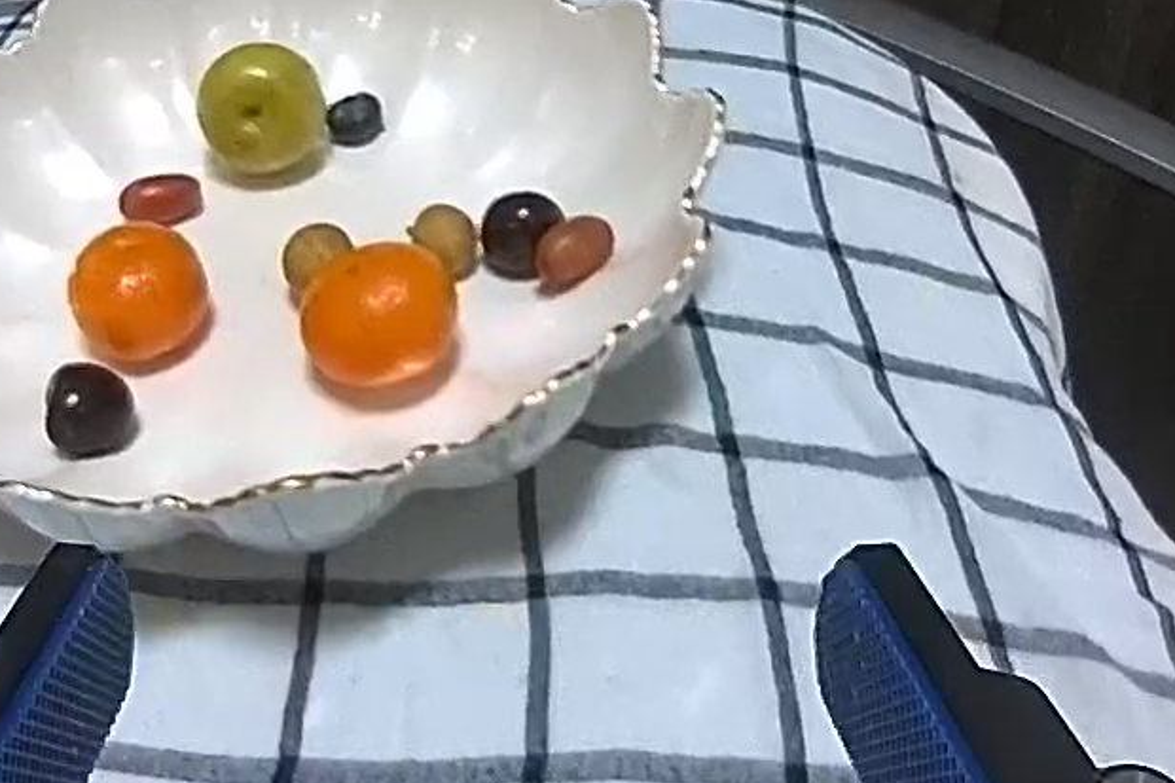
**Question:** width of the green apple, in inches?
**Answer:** 1.8 inches.

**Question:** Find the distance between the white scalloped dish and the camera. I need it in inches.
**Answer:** 16.9 inches.

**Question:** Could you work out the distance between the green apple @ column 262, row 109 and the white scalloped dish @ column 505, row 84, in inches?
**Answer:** 3.5 inches.

